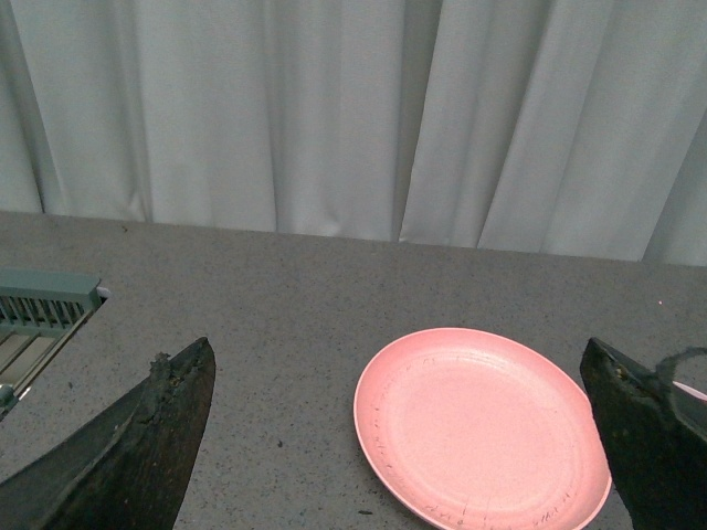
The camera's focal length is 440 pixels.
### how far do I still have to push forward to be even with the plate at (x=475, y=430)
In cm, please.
20.1cm from the fingertips.

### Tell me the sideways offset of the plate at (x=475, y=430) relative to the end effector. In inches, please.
It comes to 4.1in to the right.

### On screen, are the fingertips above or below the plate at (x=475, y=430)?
The fingertips appear above the plate at (x=475, y=430) in the picture.

